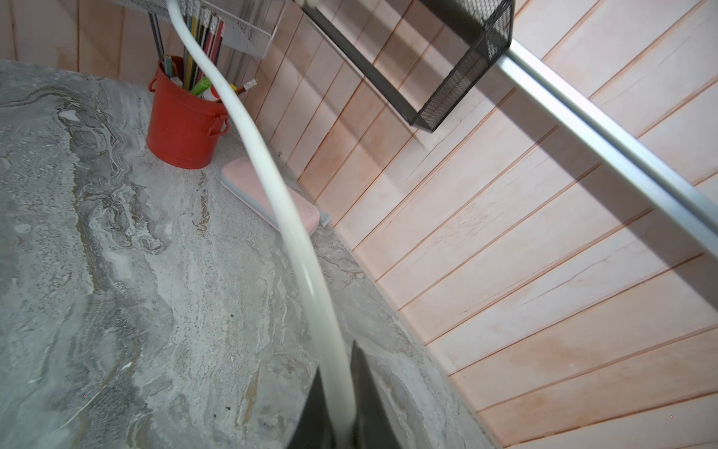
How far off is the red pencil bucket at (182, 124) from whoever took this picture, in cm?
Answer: 34.4 centimeters
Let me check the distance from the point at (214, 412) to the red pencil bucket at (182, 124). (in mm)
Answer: 326 millimeters
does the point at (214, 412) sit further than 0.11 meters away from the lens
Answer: yes
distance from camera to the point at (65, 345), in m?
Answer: 0.206 meters
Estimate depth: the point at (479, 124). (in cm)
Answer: 38.6 centimeters
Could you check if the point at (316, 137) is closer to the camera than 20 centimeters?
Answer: no
